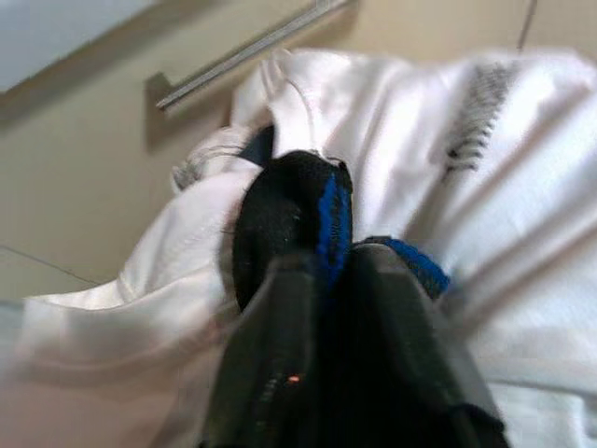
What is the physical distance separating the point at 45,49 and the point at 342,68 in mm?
158

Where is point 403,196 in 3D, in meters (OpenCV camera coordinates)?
(0.035, -0.010, 0.132)

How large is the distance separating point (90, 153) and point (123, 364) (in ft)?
0.648

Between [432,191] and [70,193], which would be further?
[70,193]

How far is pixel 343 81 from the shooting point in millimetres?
204

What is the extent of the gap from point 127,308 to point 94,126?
0.177 m

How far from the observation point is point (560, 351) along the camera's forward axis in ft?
0.257

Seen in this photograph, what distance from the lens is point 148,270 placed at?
0.153 metres

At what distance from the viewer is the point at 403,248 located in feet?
0.371

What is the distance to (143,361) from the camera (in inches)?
4.96

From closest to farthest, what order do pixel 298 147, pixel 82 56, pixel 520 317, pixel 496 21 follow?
1. pixel 520 317
2. pixel 298 147
3. pixel 82 56
4. pixel 496 21

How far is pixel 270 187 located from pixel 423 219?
0.053m

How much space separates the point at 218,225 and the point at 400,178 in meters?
0.071

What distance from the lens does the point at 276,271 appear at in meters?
0.077

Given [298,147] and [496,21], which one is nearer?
[298,147]

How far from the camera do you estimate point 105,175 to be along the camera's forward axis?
0.293 m

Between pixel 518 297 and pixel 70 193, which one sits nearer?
pixel 518 297

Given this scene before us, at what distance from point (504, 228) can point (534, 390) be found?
0.044 m

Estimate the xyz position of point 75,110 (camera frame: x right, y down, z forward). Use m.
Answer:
(-0.146, -0.073, 0.242)

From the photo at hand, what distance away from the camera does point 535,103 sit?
0.136 meters

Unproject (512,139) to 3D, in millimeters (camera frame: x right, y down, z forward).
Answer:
(70, -28, 126)

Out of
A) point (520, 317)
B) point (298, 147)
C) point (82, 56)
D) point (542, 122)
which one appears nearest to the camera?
point (520, 317)

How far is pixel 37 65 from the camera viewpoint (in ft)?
0.660
